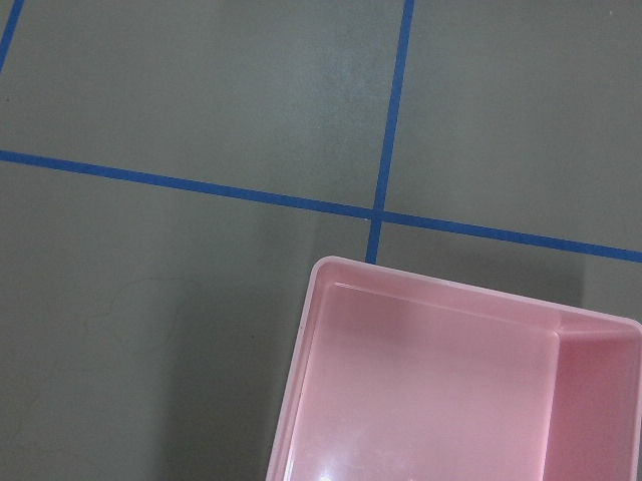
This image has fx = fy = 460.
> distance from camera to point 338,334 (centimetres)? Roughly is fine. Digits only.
42
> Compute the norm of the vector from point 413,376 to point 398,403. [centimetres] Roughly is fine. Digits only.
3
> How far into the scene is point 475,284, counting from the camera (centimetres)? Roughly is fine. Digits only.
44
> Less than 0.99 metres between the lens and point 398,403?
Yes.
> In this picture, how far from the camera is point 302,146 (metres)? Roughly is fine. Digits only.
0.46
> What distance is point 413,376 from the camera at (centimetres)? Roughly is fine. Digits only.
42
